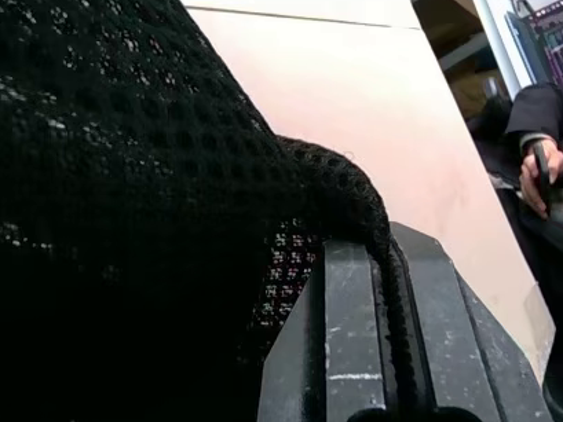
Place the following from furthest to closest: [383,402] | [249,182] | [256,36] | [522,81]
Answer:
[522,81], [256,36], [249,182], [383,402]

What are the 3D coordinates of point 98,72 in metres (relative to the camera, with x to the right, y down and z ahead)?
(-0.025, -0.019, 0.075)

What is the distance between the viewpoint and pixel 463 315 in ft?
0.22

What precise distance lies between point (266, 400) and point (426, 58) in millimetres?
583

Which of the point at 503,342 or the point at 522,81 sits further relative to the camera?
the point at 522,81

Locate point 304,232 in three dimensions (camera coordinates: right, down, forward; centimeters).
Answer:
(0.4, 0.4, 9.4)

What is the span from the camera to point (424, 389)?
60 mm

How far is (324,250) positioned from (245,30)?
290 mm

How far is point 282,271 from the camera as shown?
9.5cm

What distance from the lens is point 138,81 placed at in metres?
0.08

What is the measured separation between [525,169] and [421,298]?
0.92m

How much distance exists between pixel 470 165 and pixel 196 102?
55.0cm

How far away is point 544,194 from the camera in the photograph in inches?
34.98

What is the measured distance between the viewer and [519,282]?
1.935 ft

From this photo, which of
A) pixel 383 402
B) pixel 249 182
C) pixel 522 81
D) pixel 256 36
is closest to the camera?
pixel 383 402

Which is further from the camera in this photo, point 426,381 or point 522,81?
point 522,81

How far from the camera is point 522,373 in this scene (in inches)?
2.47

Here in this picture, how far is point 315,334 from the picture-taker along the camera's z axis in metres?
0.07

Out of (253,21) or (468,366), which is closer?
(468,366)

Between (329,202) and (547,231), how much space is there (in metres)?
0.91

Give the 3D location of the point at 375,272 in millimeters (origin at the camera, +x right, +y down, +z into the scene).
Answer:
(13, 9, 76)

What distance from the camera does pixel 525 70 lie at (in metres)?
1.18

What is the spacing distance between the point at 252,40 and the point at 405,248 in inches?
11.35
